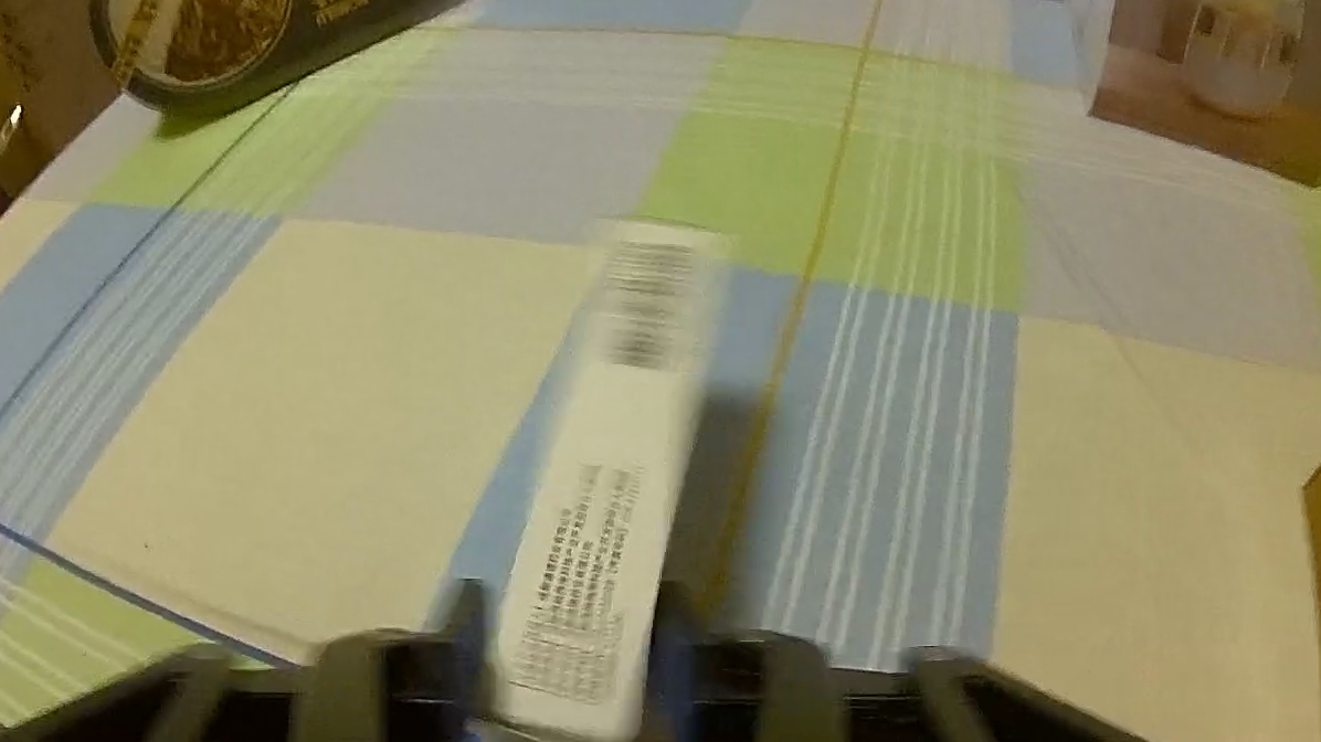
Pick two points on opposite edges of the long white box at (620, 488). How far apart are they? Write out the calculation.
Physical size ≈ 2.1 cm
Endpoints: (540, 472), (678, 500)
Size in the image = √((678 - 540)² + (500 - 472)²) = 141 px
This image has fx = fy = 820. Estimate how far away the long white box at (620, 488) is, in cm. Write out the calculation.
Distance = focal length × physical size / size in the image = 820 × 2.1 / 141 = 12.2 cm
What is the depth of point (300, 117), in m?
0.392
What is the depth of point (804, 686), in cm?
8.4
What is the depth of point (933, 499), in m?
0.210
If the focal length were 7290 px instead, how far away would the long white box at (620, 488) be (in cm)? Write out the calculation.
Distance = focal length × physical size / size in the image = 7290 × 2.1 / 141 = 108.6 cm
